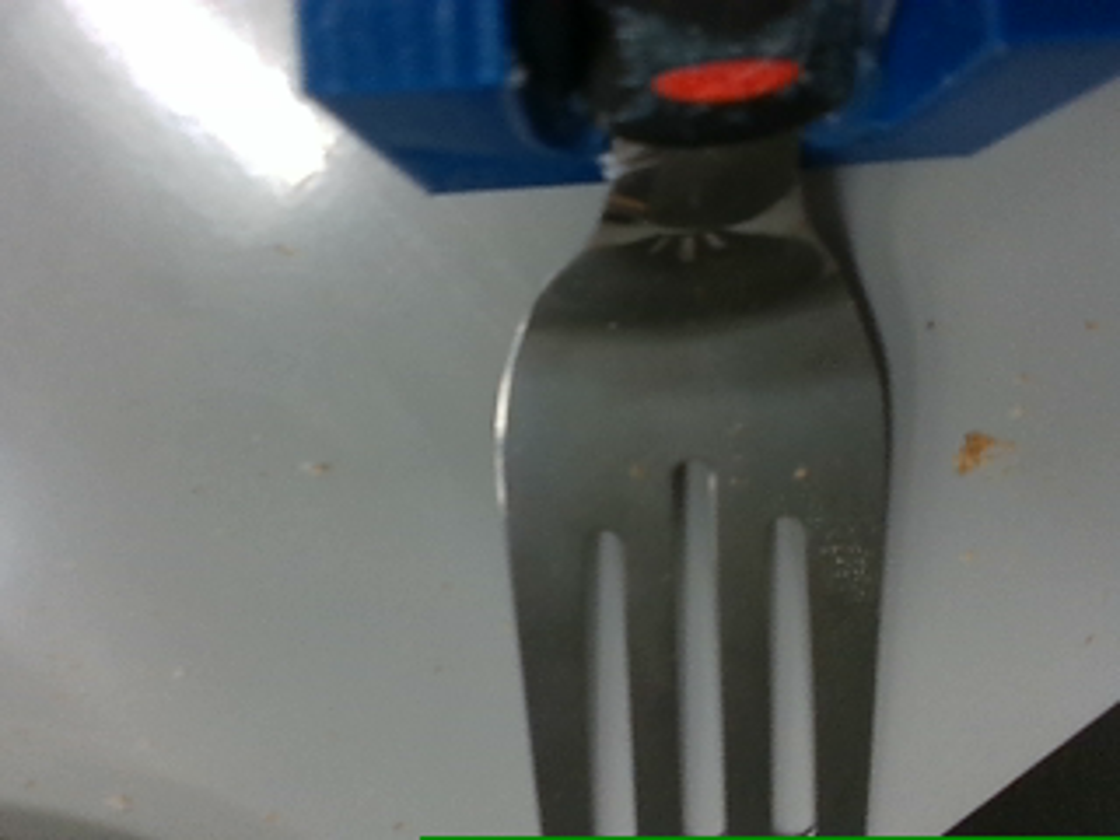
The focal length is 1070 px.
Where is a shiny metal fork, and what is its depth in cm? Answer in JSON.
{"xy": [701, 337], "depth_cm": 11.4}
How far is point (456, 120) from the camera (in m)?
0.070
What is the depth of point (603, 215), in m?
0.107
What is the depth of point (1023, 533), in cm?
12.5
